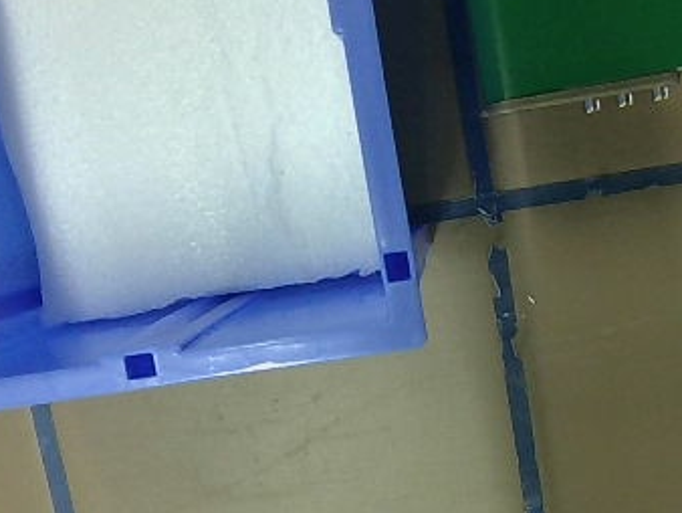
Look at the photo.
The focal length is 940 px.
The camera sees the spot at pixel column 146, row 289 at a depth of 451 mm.
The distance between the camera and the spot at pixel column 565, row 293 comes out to 459 mm.
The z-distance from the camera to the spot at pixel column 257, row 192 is 441 mm.
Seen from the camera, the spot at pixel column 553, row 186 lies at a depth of 455 mm.
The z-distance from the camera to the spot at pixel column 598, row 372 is 461 mm.
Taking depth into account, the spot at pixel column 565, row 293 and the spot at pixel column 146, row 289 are 202 mm apart.
